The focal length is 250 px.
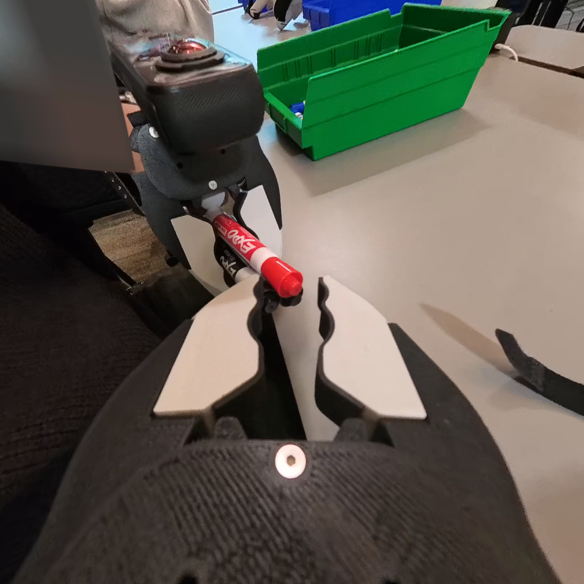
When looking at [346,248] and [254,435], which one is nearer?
[254,435]

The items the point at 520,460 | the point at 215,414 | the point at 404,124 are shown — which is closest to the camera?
the point at 215,414

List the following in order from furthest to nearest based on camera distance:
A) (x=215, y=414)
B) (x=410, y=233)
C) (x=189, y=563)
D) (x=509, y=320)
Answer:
(x=410, y=233) > (x=509, y=320) > (x=215, y=414) > (x=189, y=563)

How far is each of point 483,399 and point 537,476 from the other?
43 mm

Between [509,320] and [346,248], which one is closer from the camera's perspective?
[509,320]

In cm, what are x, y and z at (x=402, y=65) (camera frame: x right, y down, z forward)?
(13.8, -28.4, 30.7)

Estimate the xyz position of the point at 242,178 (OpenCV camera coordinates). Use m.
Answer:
(-0.038, -0.087, 0.188)

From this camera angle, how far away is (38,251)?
0.204 metres

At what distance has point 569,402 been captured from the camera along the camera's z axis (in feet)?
0.508

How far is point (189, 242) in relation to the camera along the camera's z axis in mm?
185

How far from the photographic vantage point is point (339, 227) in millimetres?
283

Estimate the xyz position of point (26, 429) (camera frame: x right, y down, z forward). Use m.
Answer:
(-0.148, 0.076, 0.136)

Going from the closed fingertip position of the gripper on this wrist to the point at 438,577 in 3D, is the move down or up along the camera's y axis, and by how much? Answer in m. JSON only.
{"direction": "down", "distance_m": 0.051}

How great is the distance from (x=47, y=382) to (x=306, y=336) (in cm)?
17.8

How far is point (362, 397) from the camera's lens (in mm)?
68

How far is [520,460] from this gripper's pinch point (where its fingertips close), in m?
0.173

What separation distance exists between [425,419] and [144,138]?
0.193m

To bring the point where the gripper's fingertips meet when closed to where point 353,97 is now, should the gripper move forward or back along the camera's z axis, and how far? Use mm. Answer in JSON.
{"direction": "forward", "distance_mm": 171}

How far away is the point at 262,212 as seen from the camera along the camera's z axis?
201mm

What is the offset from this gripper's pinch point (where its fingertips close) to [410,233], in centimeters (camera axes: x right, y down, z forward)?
(12.7, -5.6, 11.6)

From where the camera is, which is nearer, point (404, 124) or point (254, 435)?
point (254, 435)

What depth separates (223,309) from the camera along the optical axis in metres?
0.100

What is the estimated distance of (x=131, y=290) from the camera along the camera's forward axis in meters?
0.367

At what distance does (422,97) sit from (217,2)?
6.188 ft

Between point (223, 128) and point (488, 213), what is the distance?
28.9cm

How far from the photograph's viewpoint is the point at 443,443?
5.8 cm

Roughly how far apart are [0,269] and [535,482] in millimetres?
373
